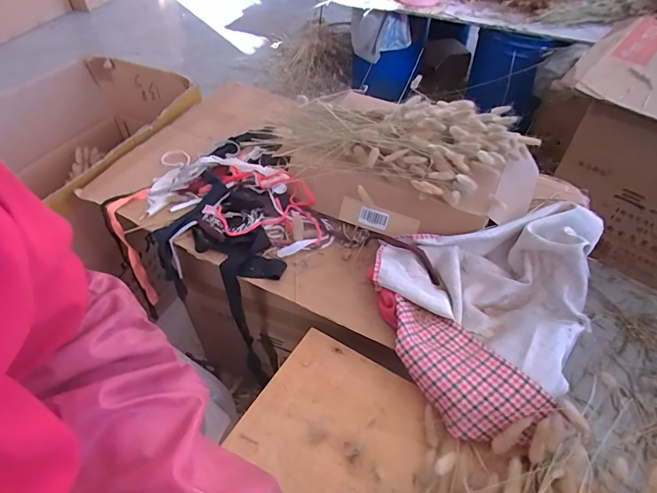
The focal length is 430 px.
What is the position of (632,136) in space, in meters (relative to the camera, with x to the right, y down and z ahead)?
(0.707, -0.255, 1.003)

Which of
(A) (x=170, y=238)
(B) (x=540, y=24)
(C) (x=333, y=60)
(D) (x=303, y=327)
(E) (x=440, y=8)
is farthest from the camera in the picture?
(C) (x=333, y=60)

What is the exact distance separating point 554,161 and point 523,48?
0.416 meters

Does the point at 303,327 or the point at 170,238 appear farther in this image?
the point at 303,327

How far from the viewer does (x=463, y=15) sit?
149.1 centimetres

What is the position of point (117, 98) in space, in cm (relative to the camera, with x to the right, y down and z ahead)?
(-64.1, -45.0, 131.3)

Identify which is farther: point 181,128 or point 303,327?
point 181,128

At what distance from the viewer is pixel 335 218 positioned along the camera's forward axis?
2.498ft

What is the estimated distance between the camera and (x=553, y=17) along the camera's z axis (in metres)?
1.288

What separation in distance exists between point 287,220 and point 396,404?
0.357m

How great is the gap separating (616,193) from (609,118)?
0.775ft

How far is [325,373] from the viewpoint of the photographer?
0.602 metres

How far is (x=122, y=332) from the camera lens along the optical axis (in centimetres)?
28.5

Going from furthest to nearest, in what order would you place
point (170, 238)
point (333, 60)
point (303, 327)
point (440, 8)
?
point (333, 60) > point (440, 8) > point (303, 327) > point (170, 238)

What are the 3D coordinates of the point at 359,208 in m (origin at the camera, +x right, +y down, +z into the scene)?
(0.053, -0.064, 0.733)

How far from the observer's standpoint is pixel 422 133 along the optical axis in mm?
704

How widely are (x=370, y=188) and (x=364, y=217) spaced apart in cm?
5.4

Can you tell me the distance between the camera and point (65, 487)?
0.182 m

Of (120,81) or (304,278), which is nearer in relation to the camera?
(304,278)

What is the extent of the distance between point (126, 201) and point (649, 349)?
51.70 inches

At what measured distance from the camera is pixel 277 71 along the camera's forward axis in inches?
90.66

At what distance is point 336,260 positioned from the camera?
71.1cm

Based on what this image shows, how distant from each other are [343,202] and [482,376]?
356mm
